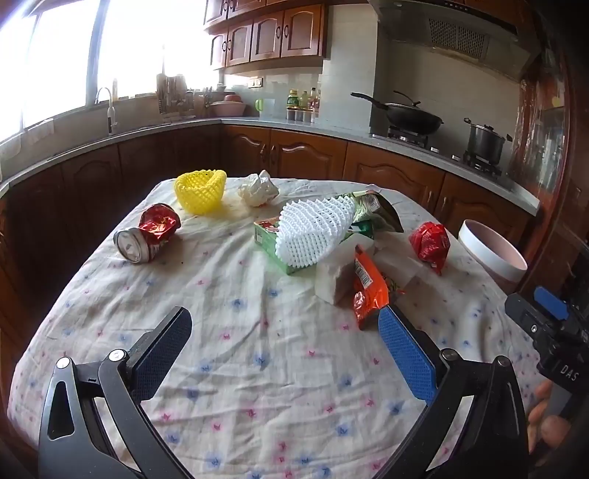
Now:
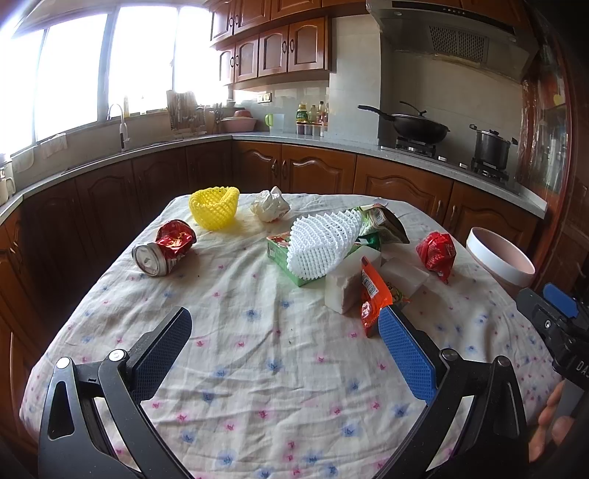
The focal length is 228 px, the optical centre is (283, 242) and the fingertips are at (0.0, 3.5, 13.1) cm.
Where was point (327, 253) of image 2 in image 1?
[318, 239]
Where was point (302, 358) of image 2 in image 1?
[292, 352]
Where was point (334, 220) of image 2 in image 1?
[327, 206]
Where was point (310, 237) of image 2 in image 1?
[301, 223]
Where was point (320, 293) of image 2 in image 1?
[310, 281]
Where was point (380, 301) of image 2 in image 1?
[375, 292]
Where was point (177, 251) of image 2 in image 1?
[160, 236]
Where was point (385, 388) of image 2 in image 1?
[379, 385]
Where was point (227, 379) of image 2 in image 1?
[212, 375]
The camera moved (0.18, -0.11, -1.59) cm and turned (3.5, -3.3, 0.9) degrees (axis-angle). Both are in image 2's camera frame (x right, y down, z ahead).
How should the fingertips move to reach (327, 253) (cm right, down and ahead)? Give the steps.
Match in image 1: (318, 239)
Lens distortion: small
With the camera's turn undone = (318, 239) rotated by (-3.5, 3.3, -0.9) degrees = (332, 252)
Shift in x = 332 - 327 = 5 px, too small to triangulate
Estimated depth ≈ 23.0 cm
Right of the camera = (x - centre x) × depth / focal length = (327 - 283) × 23.0 / 228 = 4.4 cm
Down from the camera = (y - centre y) × depth / focal length = (253 - 242) × 23.0 / 228 = 1.1 cm
Offset = (right, down, depth) - fingertips = (4.4, 1.1, 23.0) - (0.0, 3.5, 13.1) = (4.4, -2.4, 9.9) cm
Between the fingers? no
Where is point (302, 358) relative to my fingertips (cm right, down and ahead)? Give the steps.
Match in image 1: (292, 352)
Lens distortion: too large to triangulate
Estimated depth ≈ 19.3 cm
Right of the camera ≈ 1.8 cm
Down from the camera ≈ 10.9 cm
Offset = (right, down, depth) - fingertips = (1.8, 10.9, 19.3) - (0.0, 3.5, 13.1) = (1.8, 7.4, 6.2) cm
Between the fingers? no
